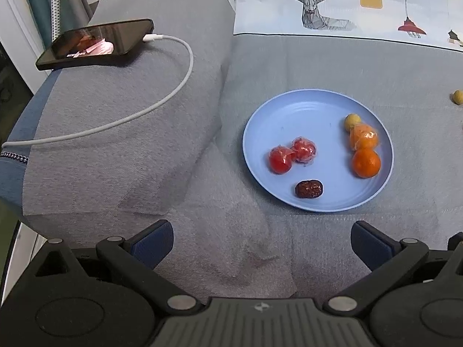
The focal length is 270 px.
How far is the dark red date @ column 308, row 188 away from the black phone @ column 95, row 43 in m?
That's roughly 0.310 meters.

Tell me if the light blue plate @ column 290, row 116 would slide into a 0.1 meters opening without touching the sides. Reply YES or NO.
NO.

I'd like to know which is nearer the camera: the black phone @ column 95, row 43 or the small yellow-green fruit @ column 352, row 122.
The black phone is closest.

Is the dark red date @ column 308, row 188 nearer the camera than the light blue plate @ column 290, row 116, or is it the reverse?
The dark red date is closer.

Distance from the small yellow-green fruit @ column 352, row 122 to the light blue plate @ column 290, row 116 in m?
Around 0.091 meters.

